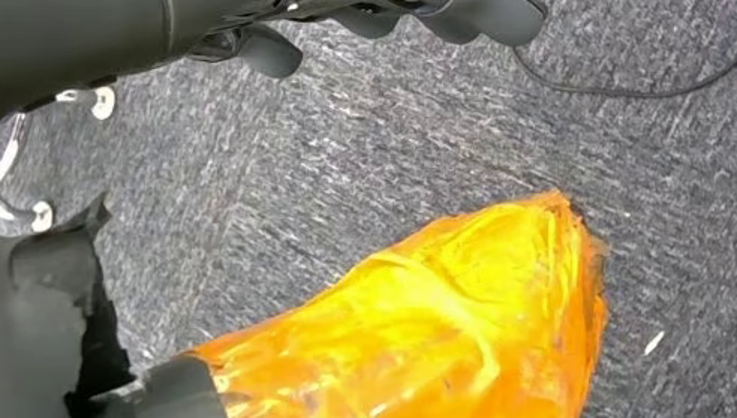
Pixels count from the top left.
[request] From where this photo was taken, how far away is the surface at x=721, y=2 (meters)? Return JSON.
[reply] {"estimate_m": 0.487}
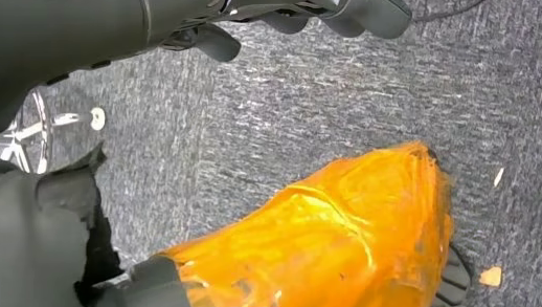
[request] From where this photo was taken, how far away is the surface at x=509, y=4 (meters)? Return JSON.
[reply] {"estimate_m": 0.481}
